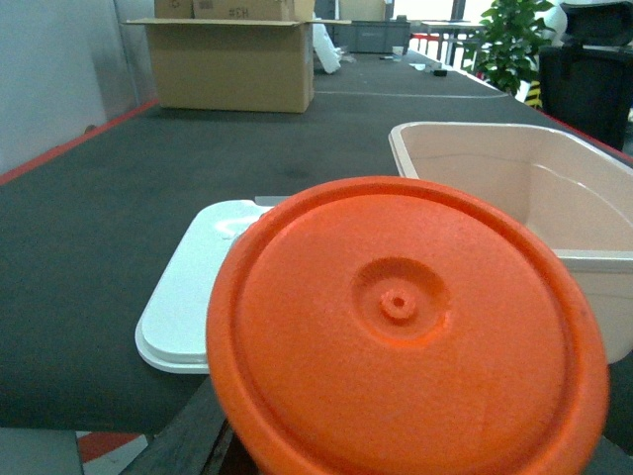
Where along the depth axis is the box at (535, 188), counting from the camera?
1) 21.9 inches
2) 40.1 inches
1
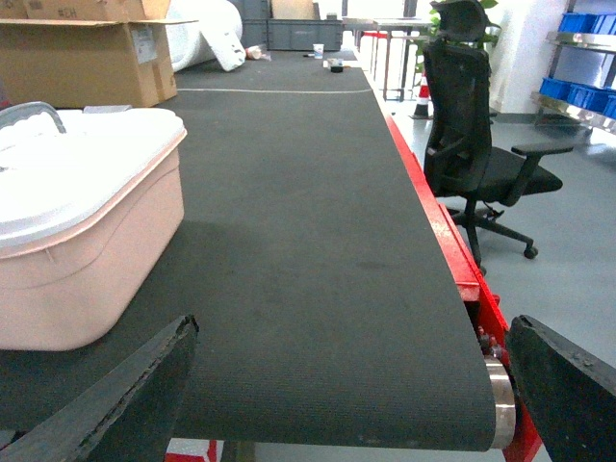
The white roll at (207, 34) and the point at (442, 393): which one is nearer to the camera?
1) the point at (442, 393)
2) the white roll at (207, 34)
1
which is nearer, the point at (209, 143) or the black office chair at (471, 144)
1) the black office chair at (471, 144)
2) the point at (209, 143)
2
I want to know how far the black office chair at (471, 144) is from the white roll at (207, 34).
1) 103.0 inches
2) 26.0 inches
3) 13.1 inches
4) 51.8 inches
4
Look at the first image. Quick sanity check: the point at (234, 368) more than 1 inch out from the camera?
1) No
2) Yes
2
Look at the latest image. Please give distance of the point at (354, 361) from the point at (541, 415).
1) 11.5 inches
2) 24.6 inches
1
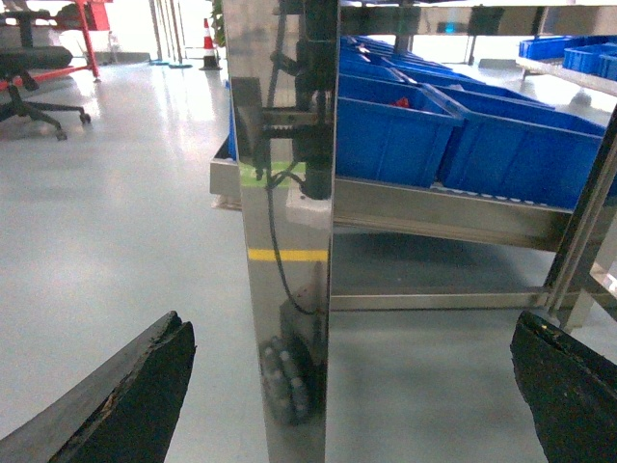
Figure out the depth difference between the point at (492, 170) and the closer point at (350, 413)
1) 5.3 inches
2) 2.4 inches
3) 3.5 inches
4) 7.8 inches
1
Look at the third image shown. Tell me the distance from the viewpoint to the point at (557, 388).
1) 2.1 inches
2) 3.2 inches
2
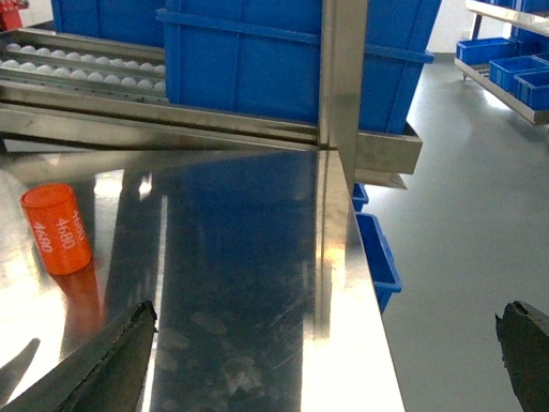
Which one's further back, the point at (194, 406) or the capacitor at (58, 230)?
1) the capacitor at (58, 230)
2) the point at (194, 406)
1
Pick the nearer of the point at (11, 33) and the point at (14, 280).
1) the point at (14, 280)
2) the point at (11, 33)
1
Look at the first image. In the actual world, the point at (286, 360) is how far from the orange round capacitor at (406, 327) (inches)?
0.8 inches
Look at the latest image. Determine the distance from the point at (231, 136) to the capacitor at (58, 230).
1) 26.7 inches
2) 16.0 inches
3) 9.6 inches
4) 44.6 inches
2
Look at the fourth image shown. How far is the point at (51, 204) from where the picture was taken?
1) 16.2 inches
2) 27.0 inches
1
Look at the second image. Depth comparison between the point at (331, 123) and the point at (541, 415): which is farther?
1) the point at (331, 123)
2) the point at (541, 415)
1
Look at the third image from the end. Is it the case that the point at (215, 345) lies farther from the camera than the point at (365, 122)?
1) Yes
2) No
2
